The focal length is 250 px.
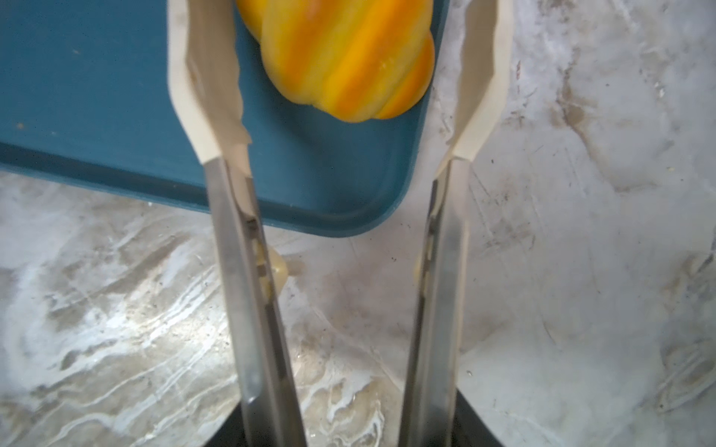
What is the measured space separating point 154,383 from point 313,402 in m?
0.076

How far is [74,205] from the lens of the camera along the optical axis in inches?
4.37

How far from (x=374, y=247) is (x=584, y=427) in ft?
0.564

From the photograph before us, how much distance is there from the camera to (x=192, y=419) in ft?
0.400

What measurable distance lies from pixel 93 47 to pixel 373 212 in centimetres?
13.7

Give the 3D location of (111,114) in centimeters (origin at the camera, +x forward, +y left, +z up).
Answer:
(10.8, 10.4, 4.3)

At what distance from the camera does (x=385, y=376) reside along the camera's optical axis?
0.135 m

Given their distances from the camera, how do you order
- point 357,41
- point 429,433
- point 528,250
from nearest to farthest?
1. point 429,433
2. point 357,41
3. point 528,250

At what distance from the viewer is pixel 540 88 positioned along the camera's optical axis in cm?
14.1

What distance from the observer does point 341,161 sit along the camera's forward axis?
123mm

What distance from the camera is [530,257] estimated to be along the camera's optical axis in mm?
145

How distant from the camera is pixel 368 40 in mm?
85

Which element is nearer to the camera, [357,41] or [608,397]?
[357,41]

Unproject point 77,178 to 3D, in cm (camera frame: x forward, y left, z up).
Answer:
(10.0, 11.0, 1.6)

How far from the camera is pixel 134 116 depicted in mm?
109

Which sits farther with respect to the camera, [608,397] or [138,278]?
[608,397]

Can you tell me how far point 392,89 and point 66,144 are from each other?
13.8 cm
